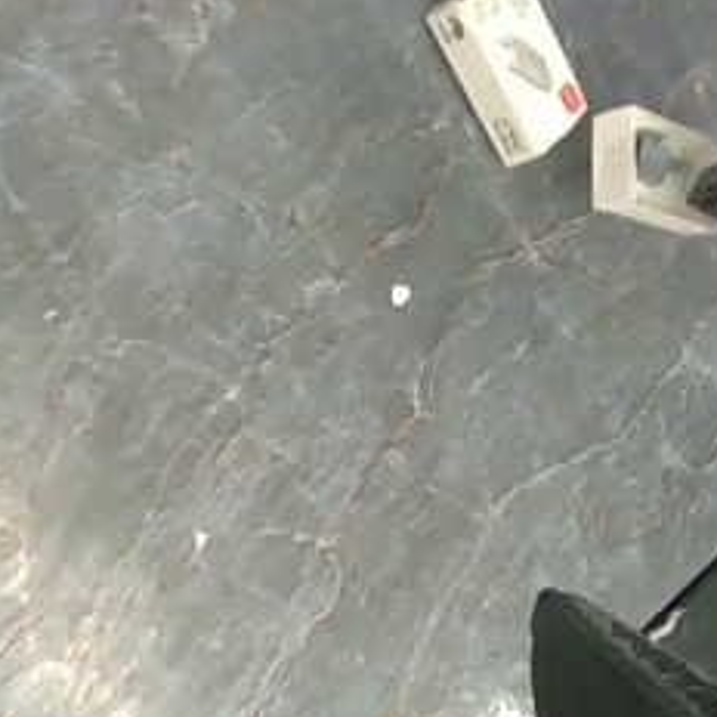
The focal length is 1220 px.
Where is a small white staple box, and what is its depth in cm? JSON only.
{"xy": [496, 32], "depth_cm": 36.2}
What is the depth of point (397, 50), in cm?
36.4
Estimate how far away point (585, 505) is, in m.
0.409
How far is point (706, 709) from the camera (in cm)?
10.5
